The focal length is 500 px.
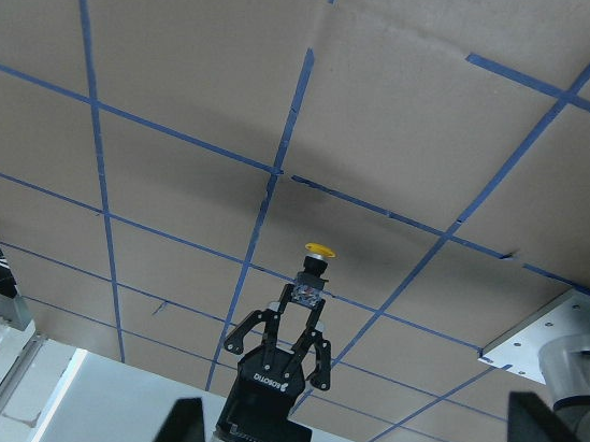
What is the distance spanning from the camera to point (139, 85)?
0.591 meters

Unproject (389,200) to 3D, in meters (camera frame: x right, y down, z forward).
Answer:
(0.120, -0.026, 0.629)

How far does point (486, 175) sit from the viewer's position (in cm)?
55.7

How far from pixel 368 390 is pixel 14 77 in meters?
0.895

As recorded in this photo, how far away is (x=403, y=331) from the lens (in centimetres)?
87.3

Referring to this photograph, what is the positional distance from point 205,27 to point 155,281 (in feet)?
1.892

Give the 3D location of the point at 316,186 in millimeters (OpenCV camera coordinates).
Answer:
(28, -44, 645)

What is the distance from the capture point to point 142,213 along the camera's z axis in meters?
0.793

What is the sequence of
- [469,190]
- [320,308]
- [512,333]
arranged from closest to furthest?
1. [469,190]
2. [320,308]
3. [512,333]

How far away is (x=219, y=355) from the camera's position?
46.07 inches

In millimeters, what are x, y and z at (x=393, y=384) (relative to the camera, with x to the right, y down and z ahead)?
(210, 348, 1052)

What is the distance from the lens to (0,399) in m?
1.254

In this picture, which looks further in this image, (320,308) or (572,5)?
(320,308)

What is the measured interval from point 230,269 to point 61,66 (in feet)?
1.330

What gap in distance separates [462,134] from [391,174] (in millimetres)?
100

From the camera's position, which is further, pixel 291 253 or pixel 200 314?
pixel 200 314

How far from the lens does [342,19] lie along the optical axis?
46.2 cm

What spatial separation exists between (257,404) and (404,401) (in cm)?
63.1

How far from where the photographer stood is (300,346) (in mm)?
634

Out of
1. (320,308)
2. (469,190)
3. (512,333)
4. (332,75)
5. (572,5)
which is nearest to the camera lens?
(572,5)

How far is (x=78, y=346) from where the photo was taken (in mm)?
1371

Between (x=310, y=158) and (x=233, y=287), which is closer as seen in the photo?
(x=310, y=158)

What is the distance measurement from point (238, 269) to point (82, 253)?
317 millimetres
